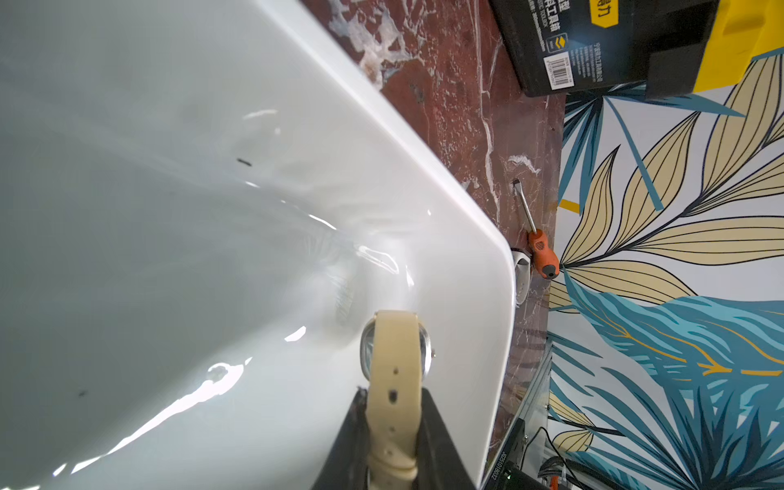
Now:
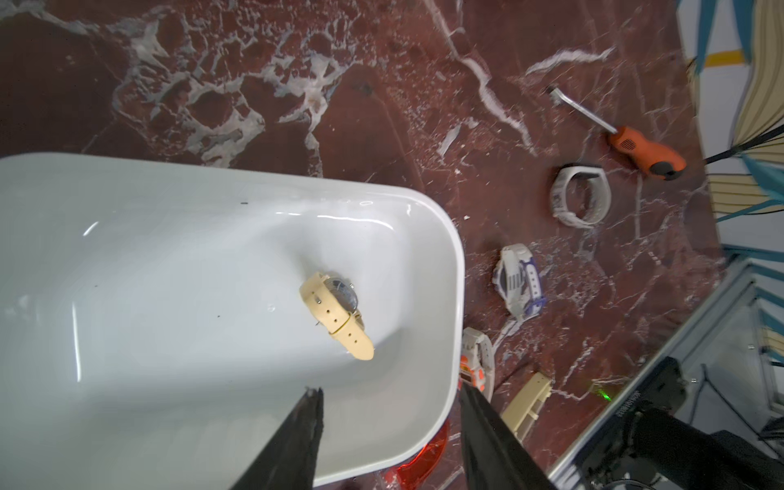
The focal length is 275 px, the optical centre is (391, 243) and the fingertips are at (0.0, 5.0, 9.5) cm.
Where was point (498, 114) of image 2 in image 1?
[490, 185]
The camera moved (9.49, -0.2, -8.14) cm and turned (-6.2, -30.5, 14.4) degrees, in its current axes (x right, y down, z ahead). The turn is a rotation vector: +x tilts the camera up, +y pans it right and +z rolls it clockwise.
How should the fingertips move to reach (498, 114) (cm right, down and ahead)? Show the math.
Same point in image 1: (490, 185)
Lens distortion: small
With the camera's turn undone = (490, 185) rotated by (6.2, 30.5, -14.4) degrees = (694, 59)
Shift in x = 694 - 498 = 196 px
Pixels from centre = 694 - 391 = 303 px
Depth = (focal length × move right - pixels from centre × move ahead) / shift = (275 × 9.49 - 303 × (-8.14)) / 196 = (2609.75 - (-2466.42)) / 196 = 5076.17 / 196 = 25.9 cm
Right of the camera ≈ 10.2 cm
Down from the camera ≈ -11.4 cm
Offset = (right, down, depth) - fingertips = (10.2, -11.4, 25.9) - (0.0, 5.0, 9.5) = (10.2, -16.4, 16.4) cm
Would closing now pinch that exact spot? no
